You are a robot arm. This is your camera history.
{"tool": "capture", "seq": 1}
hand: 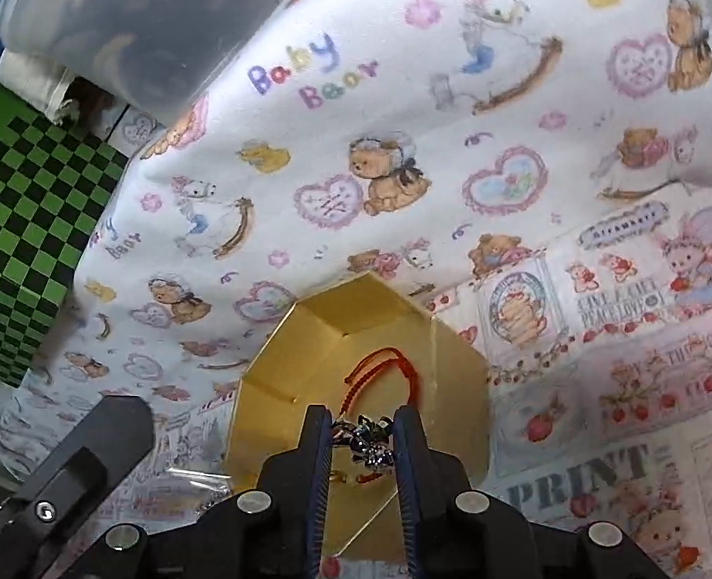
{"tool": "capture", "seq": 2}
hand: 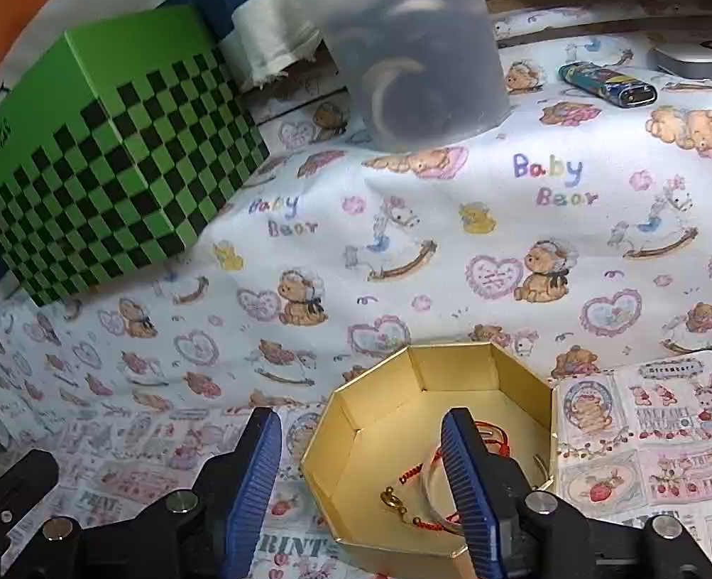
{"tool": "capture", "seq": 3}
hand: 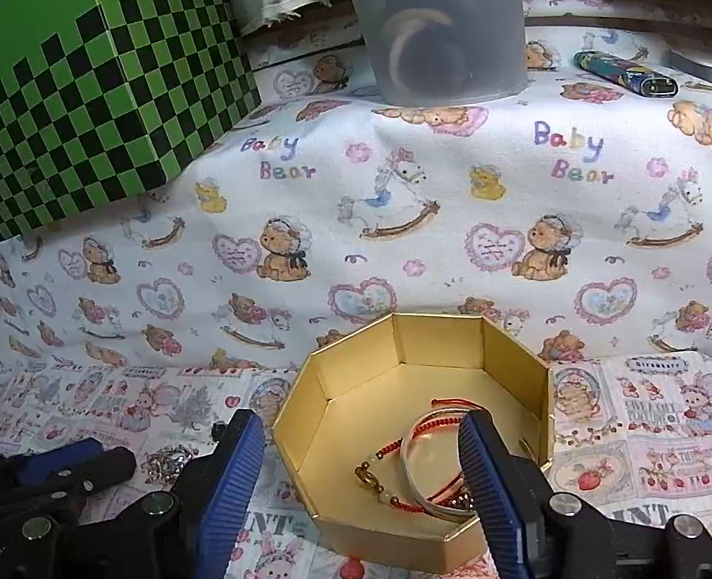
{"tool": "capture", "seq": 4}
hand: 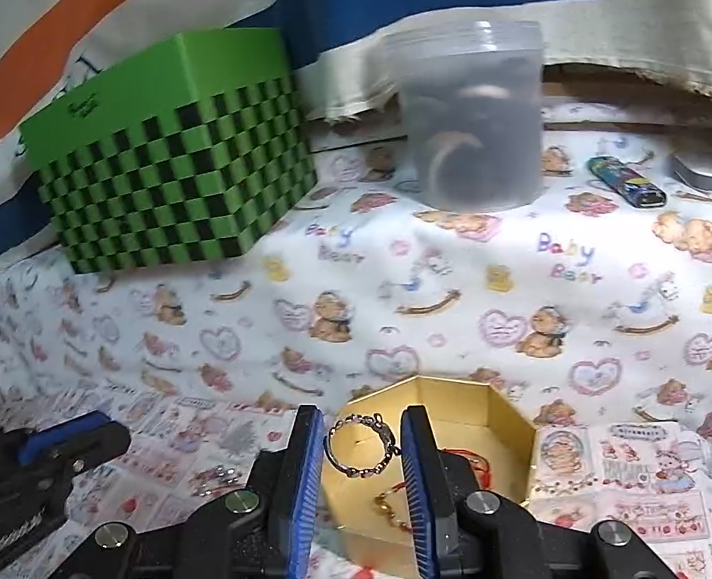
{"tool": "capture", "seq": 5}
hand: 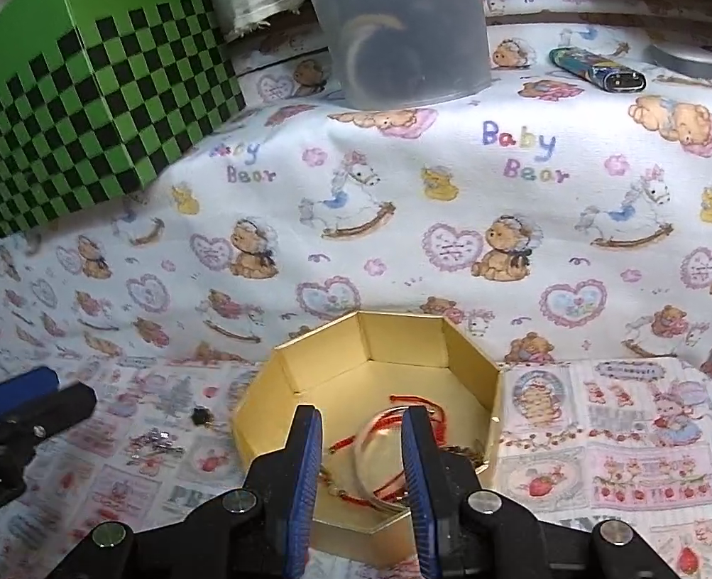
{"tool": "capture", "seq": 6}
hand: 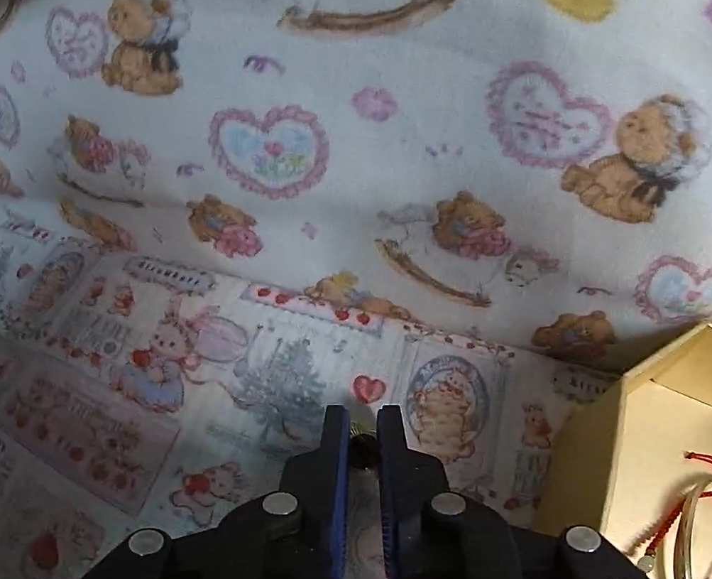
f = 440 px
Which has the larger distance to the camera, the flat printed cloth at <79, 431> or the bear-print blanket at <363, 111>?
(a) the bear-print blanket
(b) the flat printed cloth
(b)
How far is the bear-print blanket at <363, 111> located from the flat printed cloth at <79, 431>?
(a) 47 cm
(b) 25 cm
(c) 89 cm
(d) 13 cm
(d)
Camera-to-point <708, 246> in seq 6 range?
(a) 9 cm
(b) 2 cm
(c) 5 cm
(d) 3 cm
(a)
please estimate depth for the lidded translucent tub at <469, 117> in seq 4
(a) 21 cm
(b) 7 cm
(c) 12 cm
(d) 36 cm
(a)
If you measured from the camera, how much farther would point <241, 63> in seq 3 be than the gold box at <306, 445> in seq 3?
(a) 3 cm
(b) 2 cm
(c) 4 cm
(c)
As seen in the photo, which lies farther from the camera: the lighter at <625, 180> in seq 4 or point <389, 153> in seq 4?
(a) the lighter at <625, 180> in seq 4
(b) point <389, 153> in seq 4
(b)
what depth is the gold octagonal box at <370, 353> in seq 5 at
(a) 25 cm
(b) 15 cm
(a)
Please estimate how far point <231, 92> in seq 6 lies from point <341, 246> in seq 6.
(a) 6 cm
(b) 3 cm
(a)
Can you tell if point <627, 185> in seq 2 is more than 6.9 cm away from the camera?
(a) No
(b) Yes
(b)
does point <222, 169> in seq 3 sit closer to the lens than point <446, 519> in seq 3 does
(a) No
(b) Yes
(a)
